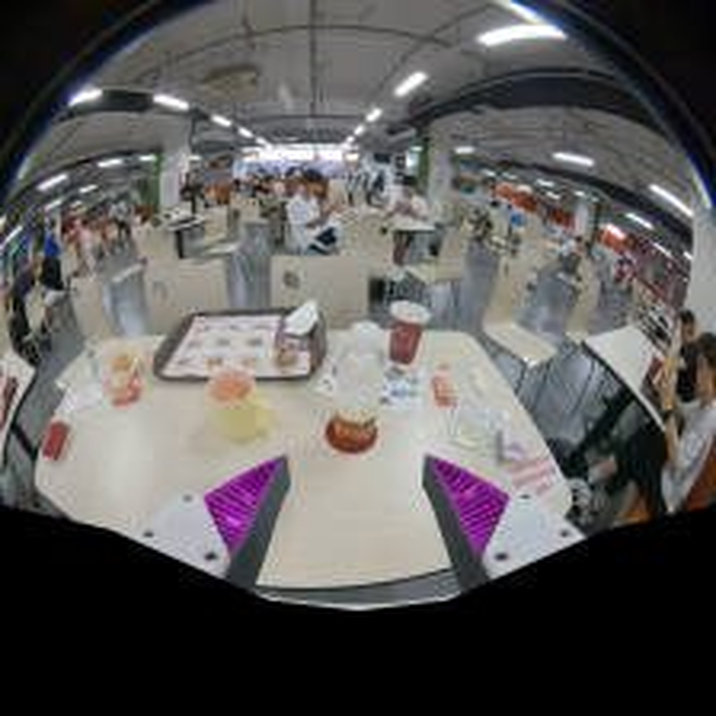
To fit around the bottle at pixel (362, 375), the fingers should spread 0.056 metres.
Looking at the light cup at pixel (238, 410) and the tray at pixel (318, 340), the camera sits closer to the light cup.
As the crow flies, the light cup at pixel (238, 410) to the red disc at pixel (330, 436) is 0.161 metres.
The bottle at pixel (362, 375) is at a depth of 0.362 metres.
